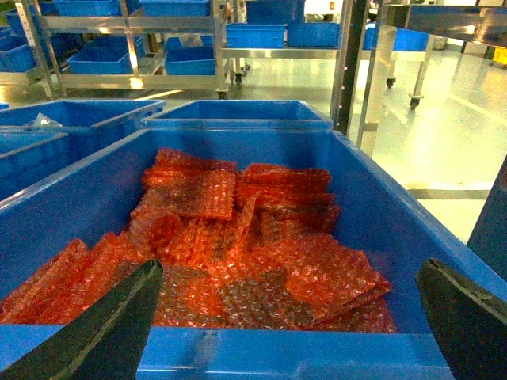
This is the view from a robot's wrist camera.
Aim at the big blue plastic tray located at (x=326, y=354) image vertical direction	Down
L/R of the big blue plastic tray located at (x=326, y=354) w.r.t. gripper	Right
